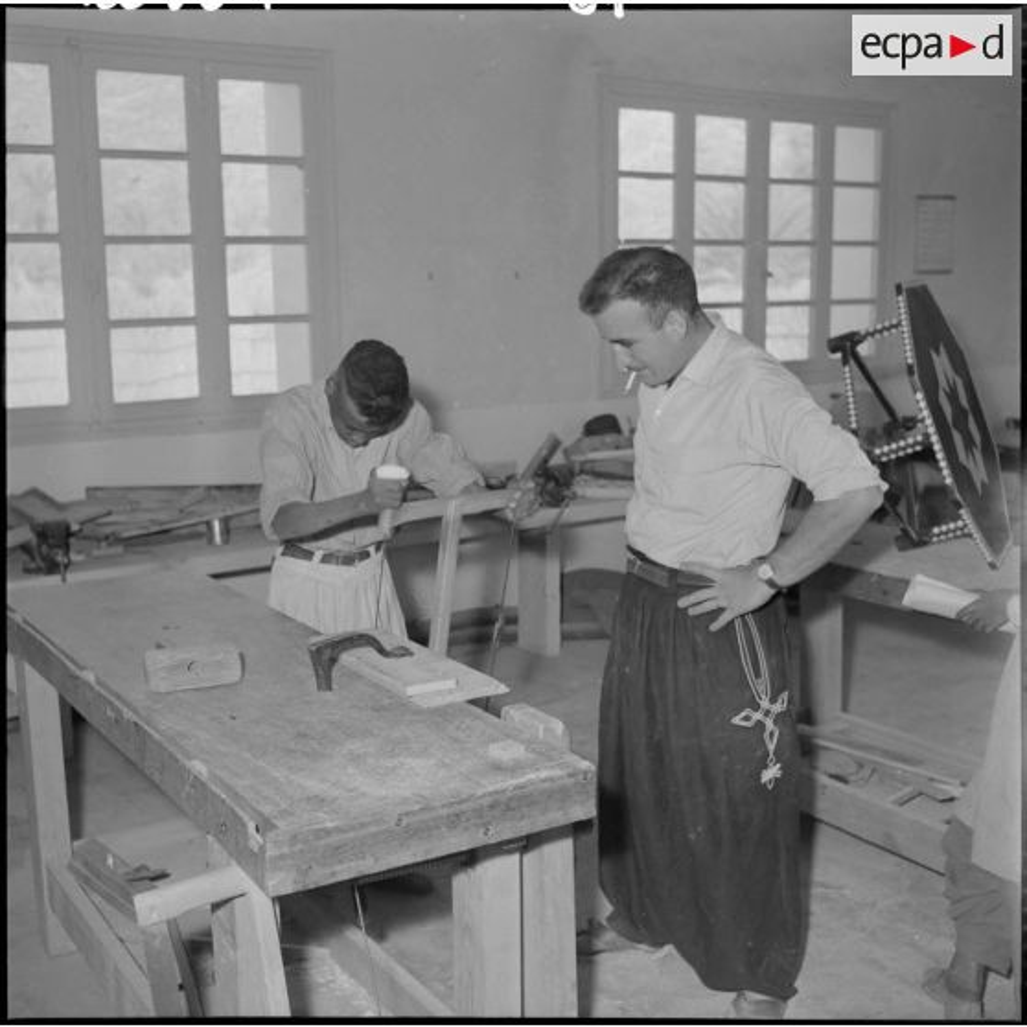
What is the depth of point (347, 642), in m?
2.47
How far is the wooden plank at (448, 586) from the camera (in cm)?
302.1
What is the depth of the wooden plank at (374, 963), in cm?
272.8
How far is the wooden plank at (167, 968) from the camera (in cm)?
213.3
